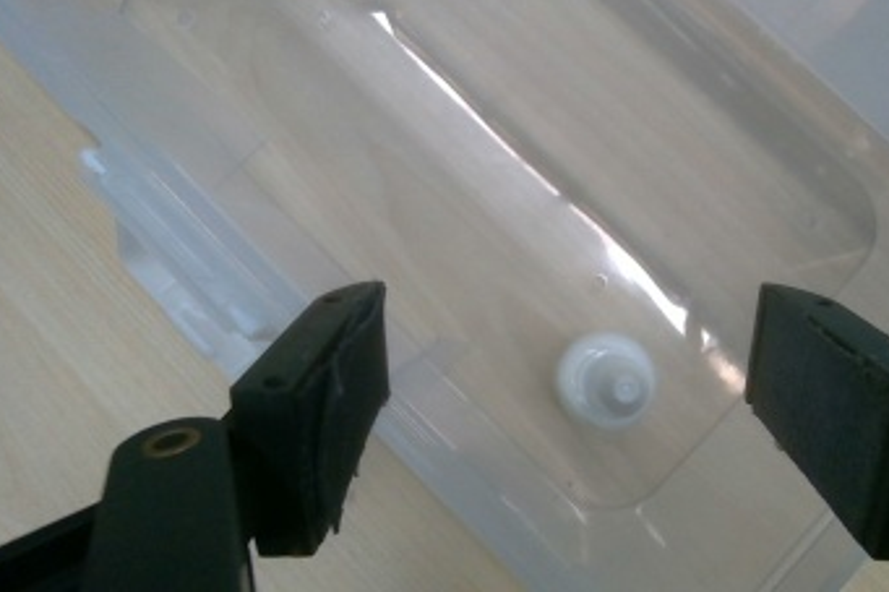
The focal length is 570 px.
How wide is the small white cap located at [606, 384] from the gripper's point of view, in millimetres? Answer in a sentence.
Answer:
The width of the small white cap located at [606, 384] is 40 millimetres.
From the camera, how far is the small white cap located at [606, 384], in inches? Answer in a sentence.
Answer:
Relative to the camera, the small white cap located at [606, 384] sits at a depth of 9.0 inches.
